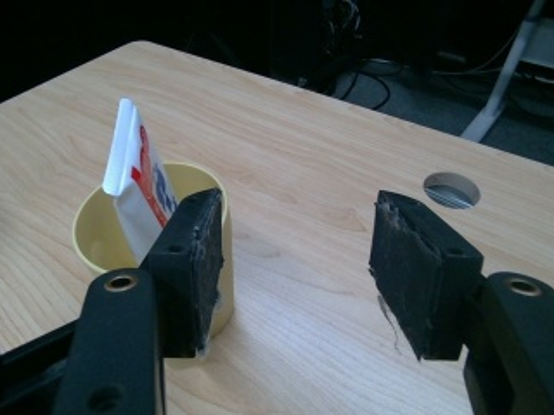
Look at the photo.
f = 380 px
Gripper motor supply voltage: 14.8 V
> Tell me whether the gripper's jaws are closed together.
No, the jaws are apart with a wide gap between them.
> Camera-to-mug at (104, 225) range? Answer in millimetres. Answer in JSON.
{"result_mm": 229}
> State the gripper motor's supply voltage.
The gripper motor's supply voltage is 14.8 V.
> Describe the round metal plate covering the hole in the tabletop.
The hole in the tabletop isn't covered by a plate; it's open.
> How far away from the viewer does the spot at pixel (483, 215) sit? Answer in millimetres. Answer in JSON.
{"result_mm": 330}
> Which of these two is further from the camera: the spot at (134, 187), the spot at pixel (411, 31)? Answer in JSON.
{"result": "spot at pixel (411, 31)"}
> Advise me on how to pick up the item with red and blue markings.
Pinch its flat top end gently and lift straight up.
